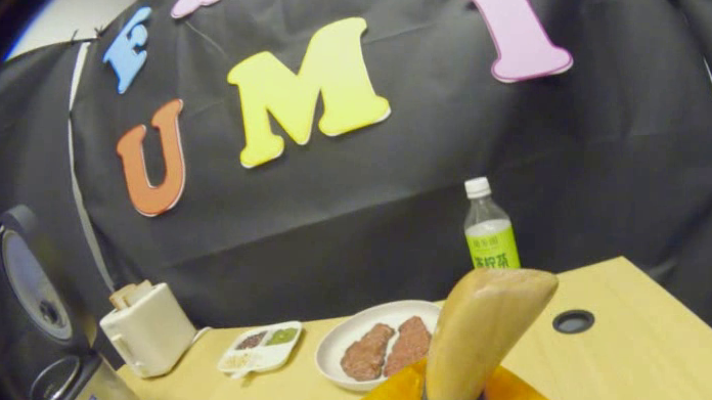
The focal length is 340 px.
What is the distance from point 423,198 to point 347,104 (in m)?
0.26

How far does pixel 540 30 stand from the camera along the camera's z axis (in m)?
0.49

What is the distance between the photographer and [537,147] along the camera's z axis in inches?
21.19

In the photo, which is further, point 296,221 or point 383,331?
point 296,221

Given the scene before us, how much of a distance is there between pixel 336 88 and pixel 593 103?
1.675 feet

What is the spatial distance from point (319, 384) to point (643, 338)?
1.365 feet

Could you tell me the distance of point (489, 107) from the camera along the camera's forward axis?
1.797 feet

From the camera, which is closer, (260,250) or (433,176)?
(433,176)

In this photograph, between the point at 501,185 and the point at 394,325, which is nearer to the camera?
the point at 394,325

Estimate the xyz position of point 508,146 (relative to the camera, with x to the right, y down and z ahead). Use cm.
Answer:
(27.1, -11.6, 55.1)

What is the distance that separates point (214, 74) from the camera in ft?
2.35

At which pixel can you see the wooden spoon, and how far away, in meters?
(483,334), 0.082 meters

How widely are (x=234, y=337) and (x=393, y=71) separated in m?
0.69

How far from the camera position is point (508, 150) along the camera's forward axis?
0.55m

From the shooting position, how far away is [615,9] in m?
0.43

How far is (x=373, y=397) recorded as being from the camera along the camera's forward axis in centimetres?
9.9

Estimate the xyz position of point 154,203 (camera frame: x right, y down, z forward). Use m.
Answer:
(-0.560, -0.008, 0.782)

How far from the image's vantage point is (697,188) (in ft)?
1.39
